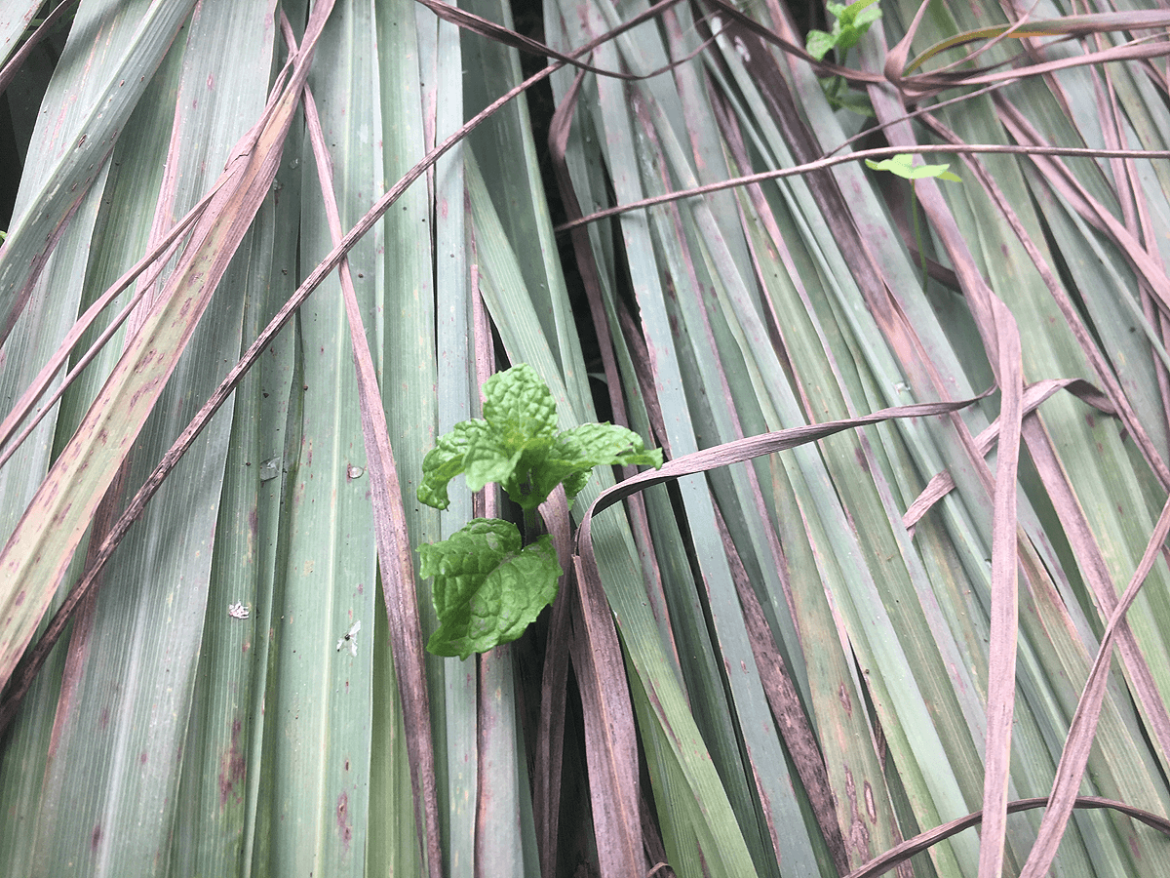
- Quick check: how far is the green sprout at <527, 475> from the green mint leaf at <514, 434>?
- 0.8 inches
- Quick check: how far is the spot at pixel <775, 714> from the brown spot on leaf at <230, 766>?
Options: 6.2 inches | 3.3 inches
- 6.2 inches
- Quick check: how far is the spot at pixel <156, 170> from the spot at pixel <506, 721>?
Options: 8.3 inches | 11.8 inches
- 8.3 inches
